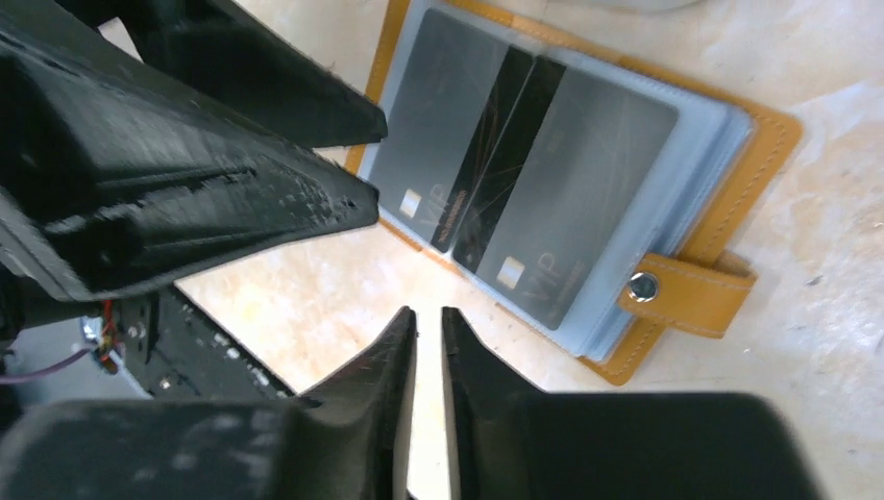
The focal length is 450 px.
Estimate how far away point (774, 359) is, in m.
0.143
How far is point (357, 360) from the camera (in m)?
0.098
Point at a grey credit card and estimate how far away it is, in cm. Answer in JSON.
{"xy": [468, 70], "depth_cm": 17.1}
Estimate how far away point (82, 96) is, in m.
0.099
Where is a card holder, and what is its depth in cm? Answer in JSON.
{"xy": [704, 280], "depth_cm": 13.8}
